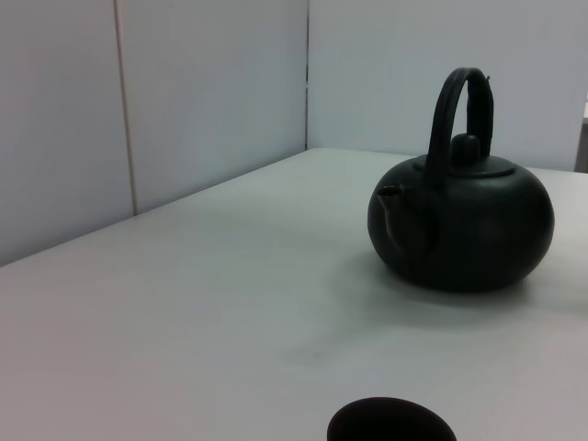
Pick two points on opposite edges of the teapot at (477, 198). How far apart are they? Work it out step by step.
True size ≈ 11.4 cm
Edge pixels: (414, 157), (550, 245)
Size in the image = √((550 − 414)² + (245 − 157)²) = 162 px
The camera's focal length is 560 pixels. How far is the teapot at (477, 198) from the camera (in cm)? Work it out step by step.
Distance = focal length × true size / size in the image = 560 × 11.4 / 162 = 39.4 cm
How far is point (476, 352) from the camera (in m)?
0.34
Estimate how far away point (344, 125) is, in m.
0.90
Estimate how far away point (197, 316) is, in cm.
38.4
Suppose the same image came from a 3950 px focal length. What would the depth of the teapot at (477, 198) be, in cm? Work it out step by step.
Distance = focal length × true size / size in the image = 3950 × 11.4 / 162 = 278.0 cm
